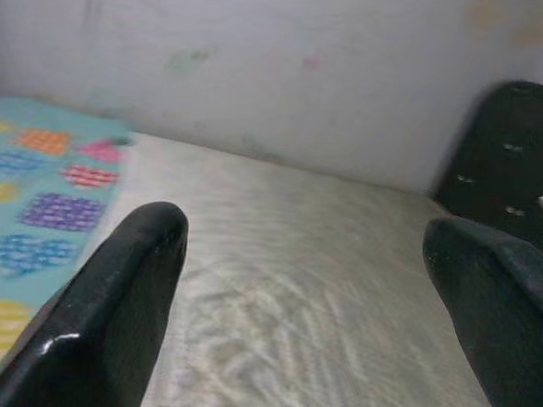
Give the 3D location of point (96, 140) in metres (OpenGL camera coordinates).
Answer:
(-0.506, 0.183, -1.099)

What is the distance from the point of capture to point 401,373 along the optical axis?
65.2cm

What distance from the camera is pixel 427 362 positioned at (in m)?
0.70

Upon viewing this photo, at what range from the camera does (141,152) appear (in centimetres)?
114.8

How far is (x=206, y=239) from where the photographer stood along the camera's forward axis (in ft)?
2.78

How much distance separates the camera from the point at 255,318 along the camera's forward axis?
0.67 meters

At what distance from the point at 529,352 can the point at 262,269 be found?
2.471ft

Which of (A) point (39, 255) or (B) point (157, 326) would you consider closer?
(B) point (157, 326)

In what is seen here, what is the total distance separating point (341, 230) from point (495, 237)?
1.01 m

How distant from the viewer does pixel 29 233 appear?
2.281 ft

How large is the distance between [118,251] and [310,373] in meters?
0.59

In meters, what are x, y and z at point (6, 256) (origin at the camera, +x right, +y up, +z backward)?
(-0.437, -0.088, -0.631)

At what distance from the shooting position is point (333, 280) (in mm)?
845

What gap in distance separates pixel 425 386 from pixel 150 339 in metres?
0.70

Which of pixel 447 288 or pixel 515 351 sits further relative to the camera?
pixel 447 288

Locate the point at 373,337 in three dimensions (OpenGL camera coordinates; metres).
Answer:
(0.196, -0.258, -0.715)

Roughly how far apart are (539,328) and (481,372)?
2.0cm

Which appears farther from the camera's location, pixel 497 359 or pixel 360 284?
pixel 360 284

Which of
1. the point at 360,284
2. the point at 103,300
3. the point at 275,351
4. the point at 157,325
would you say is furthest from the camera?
the point at 360,284

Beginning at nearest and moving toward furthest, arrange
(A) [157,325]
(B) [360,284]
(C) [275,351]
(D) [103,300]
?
(D) [103,300], (A) [157,325], (C) [275,351], (B) [360,284]

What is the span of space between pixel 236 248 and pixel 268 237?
0.356 feet

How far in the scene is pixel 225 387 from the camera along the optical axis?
53.3 cm

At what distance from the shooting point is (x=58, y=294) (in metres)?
0.06
